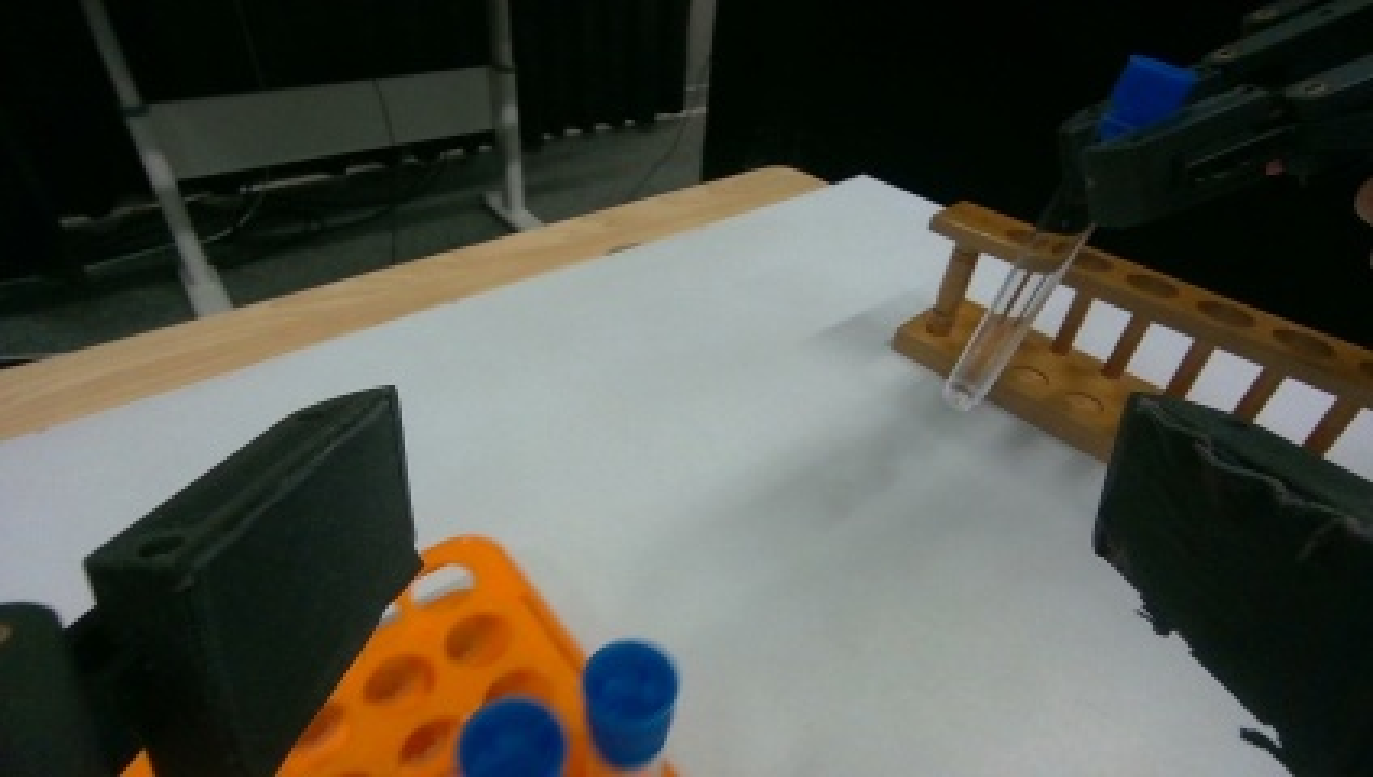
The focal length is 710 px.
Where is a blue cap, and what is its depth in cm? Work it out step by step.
Pixel: (633, 675)
Endpoints: (587, 704), (671, 704)
Apparent size = 671 - 587 = 84 px
Actual size: about 1.4 cm
Distance = focal length * actual size / apparent size = 710 * 1.4 / 84 = 11.8 cm
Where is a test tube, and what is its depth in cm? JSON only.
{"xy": [1057, 241], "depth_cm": 20.2}
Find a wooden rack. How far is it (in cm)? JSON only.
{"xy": [1066, 390], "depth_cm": 37.4}
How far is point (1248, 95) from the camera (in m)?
0.173
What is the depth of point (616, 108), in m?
2.448
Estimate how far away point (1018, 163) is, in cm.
102.9
